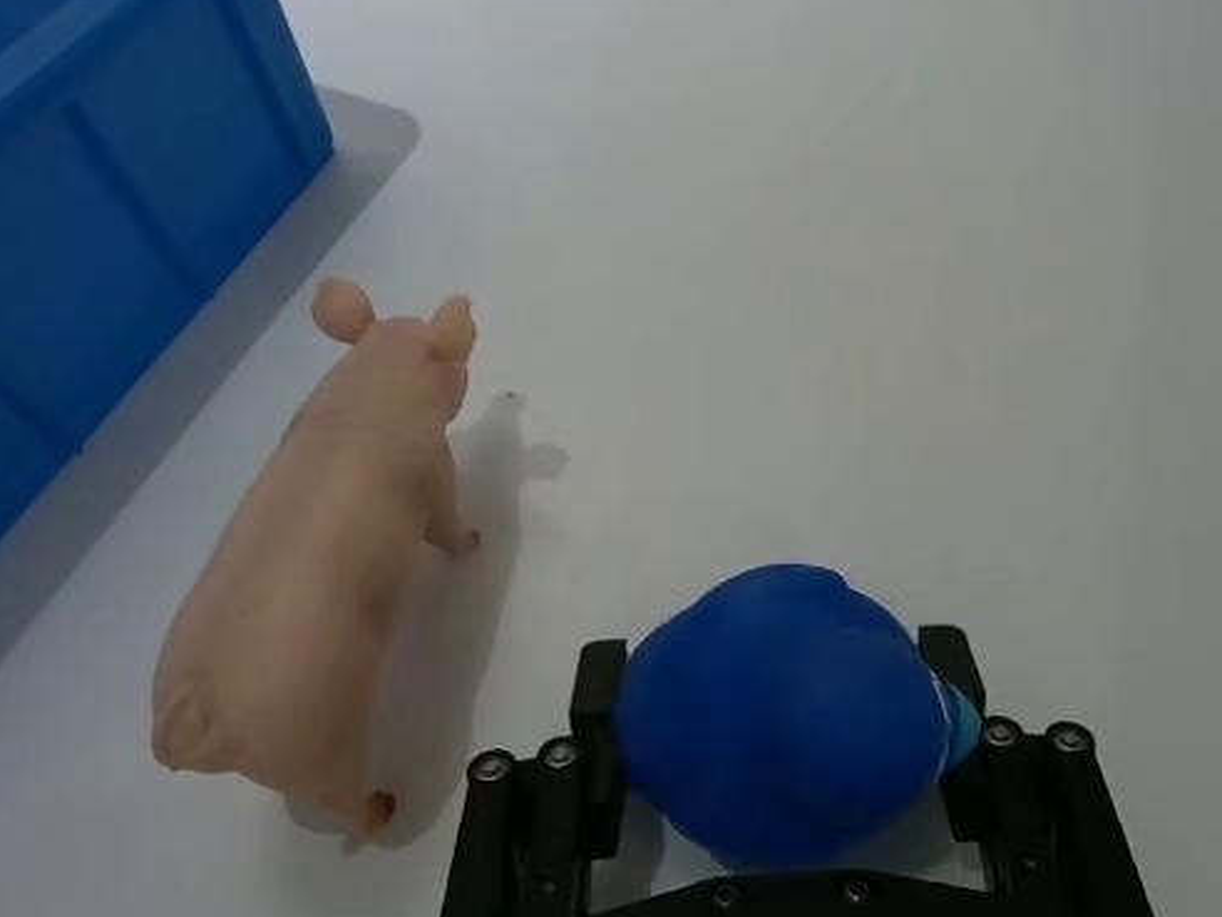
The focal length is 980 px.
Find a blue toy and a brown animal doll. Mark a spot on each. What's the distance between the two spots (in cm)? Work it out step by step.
Blue toy: pixel (786, 721), depth ≈ 13.4 cm
Brown animal doll: pixel (271, 659), depth ≈ 13.5 cm
Difference across the image ≈ 7.2 cm
Depth difference = 13.5 - 13.4 = 0.1 cm
Distance = √(difference across the image² + depth difference²) = √(7.2² + 0.1²) = 7.2 cm
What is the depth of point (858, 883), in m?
0.114
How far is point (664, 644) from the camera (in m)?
0.149
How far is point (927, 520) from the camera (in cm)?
20.0
